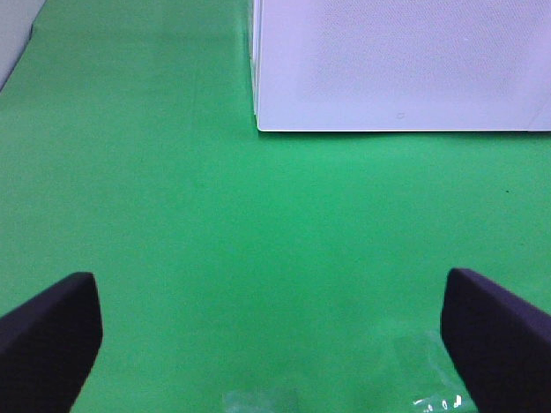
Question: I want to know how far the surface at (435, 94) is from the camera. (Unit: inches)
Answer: About 19.8 inches.

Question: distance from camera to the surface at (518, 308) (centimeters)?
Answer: 9.7 centimeters.

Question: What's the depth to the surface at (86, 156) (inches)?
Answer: Estimated at 20.3 inches.

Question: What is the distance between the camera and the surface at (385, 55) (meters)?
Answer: Somewhere near 0.459 meters.

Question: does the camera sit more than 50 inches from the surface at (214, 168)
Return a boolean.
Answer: False

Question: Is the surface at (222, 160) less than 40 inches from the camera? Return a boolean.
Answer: True

